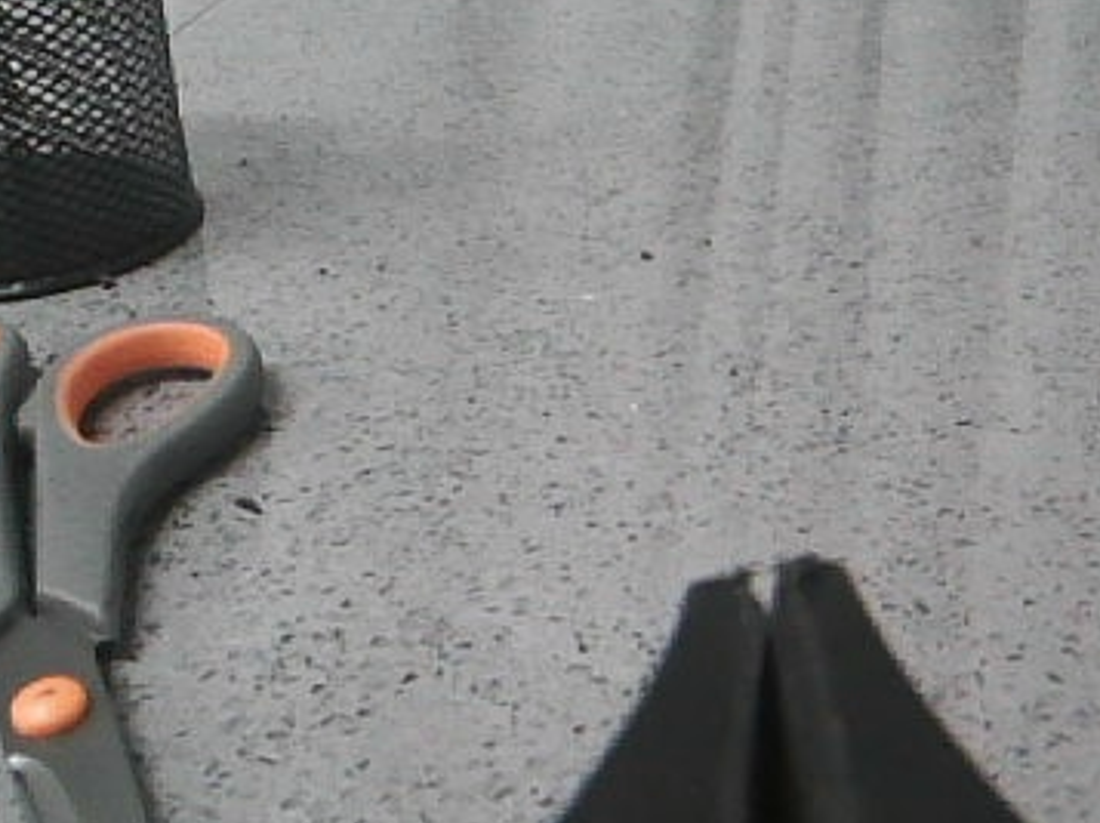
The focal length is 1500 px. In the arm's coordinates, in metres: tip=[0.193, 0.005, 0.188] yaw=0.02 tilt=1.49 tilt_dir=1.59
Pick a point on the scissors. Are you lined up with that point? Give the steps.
Scissors: at (29, 611)
Where the gripper would land if lowered straight down: below the picture
Gap right in the picture ≈ -0.117 m
Gap up in the picture ≈ 0.102 m
Picture right, in the arm's axes = (cos(yaw), sin(yaw)) = (cos(0.02), sin(0.02)) = (1.000, 0.020)
Picture up, in the arm's axes = (-sin(yaw), cos(yaw)) = (-0.020, 1.000)
Move = gap right · picture right + gap up · picture up = -0.117 · (1.000, 0.020) + 0.102 · (-0.020, 1.000) = (-0.119, 0.100) m
Target = tip + move = (0.193, 0.005) + (-0.119, 0.100) = (0.074, 0.105) m
Length of the move = √((-0.119)² + 0.100²) = 0.155 m
Lined up (within 0.02 m)? 0.155 ≥ 0.02, so no
